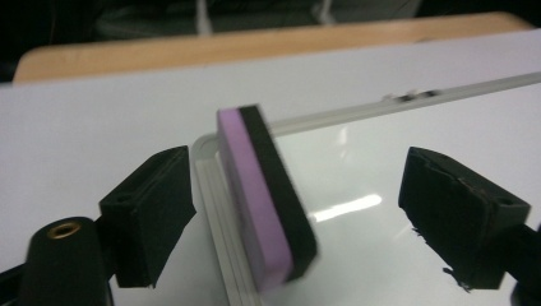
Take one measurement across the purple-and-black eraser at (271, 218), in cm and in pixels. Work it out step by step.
True size ≈ 10.7 cm
Opposite edges: (239, 107), (290, 280)
Size in the image = √((290 - 239)² + (280 - 107)²) = 180 px
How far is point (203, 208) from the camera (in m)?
0.197
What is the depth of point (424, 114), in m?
0.274
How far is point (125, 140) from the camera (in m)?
0.231
